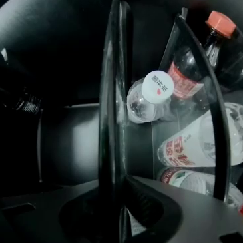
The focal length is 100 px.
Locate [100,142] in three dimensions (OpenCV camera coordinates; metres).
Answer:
(-0.013, 0.014, 0.064)

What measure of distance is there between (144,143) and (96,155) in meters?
0.16

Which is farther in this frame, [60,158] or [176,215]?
[60,158]

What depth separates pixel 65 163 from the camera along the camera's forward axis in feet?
1.03

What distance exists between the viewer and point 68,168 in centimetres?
30.9

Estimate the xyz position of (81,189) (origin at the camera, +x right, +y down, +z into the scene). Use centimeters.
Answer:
(-3.1, 5.2, 6.6)

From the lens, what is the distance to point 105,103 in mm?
66

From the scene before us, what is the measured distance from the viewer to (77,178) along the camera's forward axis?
0.986 ft

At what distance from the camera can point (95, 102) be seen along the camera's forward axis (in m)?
0.35

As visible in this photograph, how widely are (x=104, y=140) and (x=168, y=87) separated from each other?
0.07 m

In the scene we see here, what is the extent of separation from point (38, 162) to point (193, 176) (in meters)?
0.48

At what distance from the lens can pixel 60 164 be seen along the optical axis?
1.027 feet

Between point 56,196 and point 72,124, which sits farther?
point 72,124

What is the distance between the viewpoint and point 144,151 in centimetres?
28.7

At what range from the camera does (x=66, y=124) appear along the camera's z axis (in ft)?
1.12

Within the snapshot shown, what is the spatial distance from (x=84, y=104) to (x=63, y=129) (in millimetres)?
117

